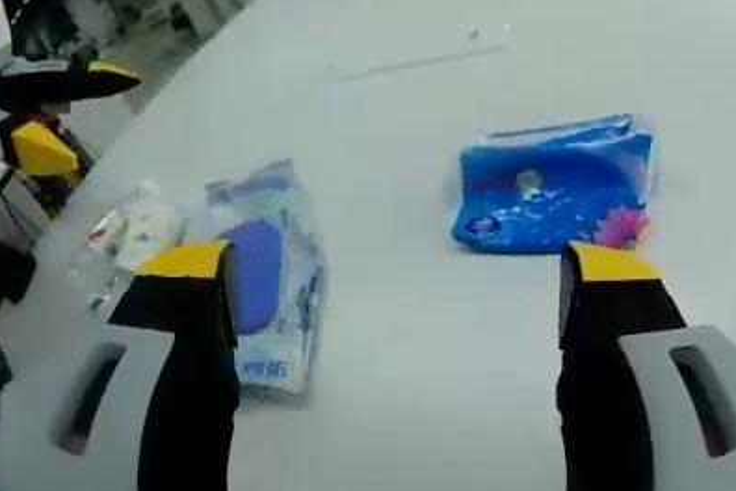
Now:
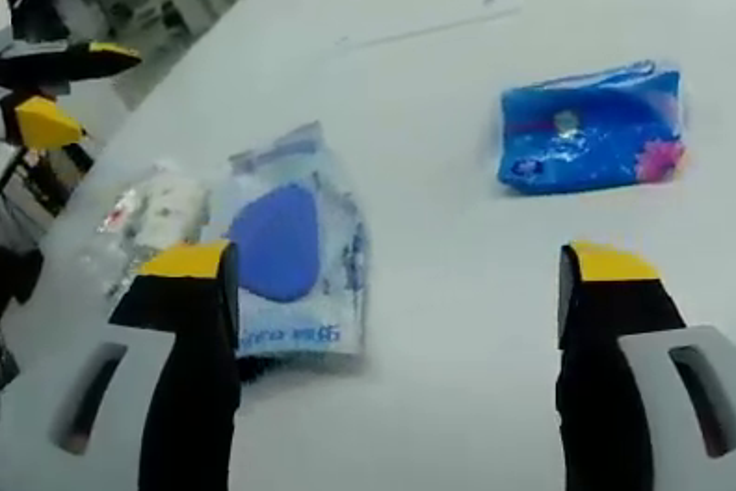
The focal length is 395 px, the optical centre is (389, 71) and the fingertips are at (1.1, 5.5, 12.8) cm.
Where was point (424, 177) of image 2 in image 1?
[385, 224]
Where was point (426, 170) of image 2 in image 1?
[388, 216]
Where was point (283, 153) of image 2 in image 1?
[255, 187]
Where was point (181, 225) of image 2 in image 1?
[156, 251]
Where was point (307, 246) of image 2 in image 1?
[269, 282]
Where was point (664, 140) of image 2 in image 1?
[628, 208]
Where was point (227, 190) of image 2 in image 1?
[202, 219]
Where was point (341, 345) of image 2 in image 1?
[286, 381]
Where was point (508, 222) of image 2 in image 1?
[462, 277]
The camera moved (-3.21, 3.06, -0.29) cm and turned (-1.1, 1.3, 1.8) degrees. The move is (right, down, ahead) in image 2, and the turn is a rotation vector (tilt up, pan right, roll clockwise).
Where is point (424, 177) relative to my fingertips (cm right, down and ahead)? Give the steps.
In image 1: (385, 224)
Lens distortion: small
Without the rotation = (385, 224) rotated by (1.1, -1.3, -1.8) degrees = (381, 216)
Disparity in x = 381 - 424 = -43 px
Pixels from centre = 381 - 389 = -8 px
Depth = (focal length * move right - pixels from centre * move ahead) / disparity = (395 * (-3.21) - (-8) * (-0.29)) / (-43) = (-1267.95 - 2.32) / (-43) = -1270.27 / (-43) = 29.5 cm
Right of the camera ~ 2.7 cm
Down from the camera ~ 8.2 cm
From the fingertips = (right, down, depth) - fingertips = (2.7, 8.2, 29.5) - (1.1, 5.5, 12.8) = (1.6, 2.7, 16.7) cm
Between the fingers? no
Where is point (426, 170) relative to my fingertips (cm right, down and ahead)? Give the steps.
In image 1: (388, 216)
Lens distortion: small
Without the rotation = (388, 216) rotated by (1.1, -1.3, -1.8) degrees = (383, 208)
Disparity in x = 383 - 426 = -43 px
Pixels from centre = 383 - 389 = -6 px
Depth = (focal length * move right - pixels from centre * move ahead) / disparity = (395 * (-3.21) - (-6) * (-0.29)) / (-43) = (-1267.95 - 1.74) / (-43) = -1269.69 / (-43) = 29.5 cm
Right of the camera ~ 2.8 cm
Down from the camera ~ 7.6 cm
From the fingertips = (right, down, depth) - fingertips = (2.8, 7.6, 29.5) - (1.1, 5.5, 12.8) = (1.7, 2.1, 16.7) cm
Between the fingers? no
